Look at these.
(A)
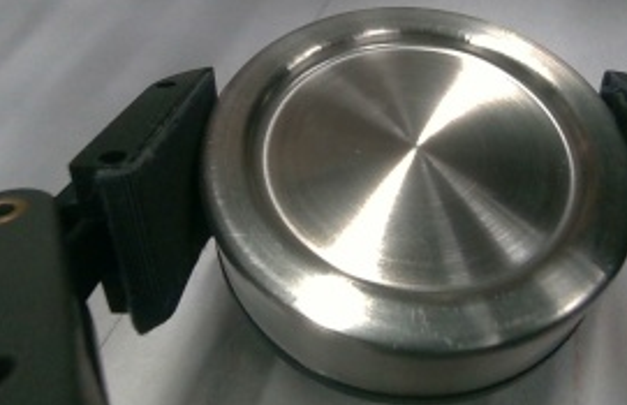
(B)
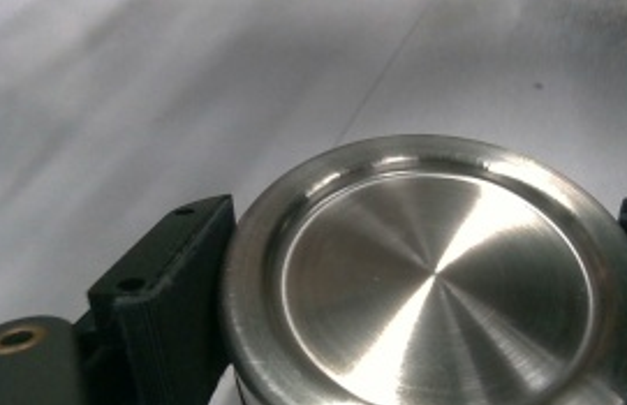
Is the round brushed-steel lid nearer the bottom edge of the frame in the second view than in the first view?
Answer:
Yes
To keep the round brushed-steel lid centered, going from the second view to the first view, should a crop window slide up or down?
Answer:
Up
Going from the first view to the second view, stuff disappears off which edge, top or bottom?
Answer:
Bottom
